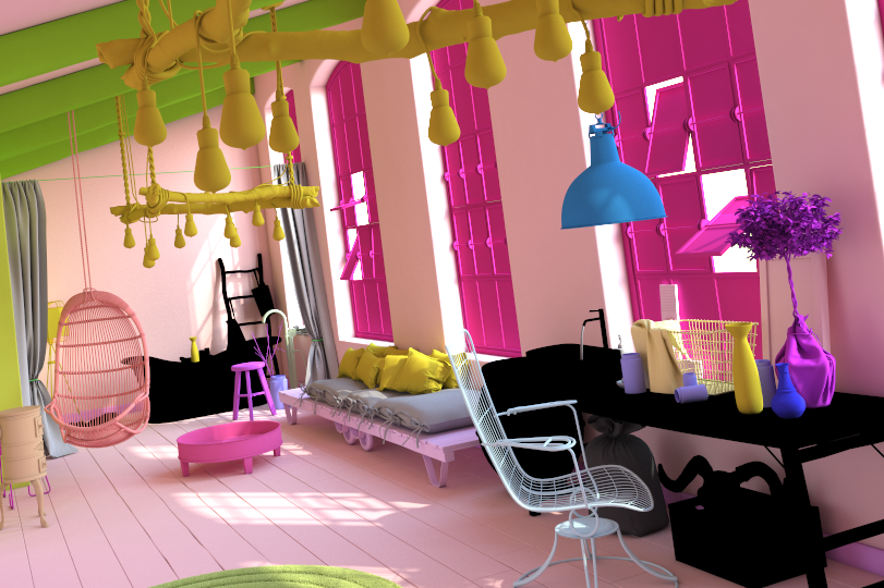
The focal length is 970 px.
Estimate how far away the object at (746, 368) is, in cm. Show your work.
Endpoints: (738, 321), (751, 414)
Physical size ~ 40.9 cm
Size in the image = sqrt((751 - 738)**2 + (414 - 321)**2) = 94 px
Distance = focal length * physical size / size in the image = 970 * 40.9 / 94 = 422.1 cm
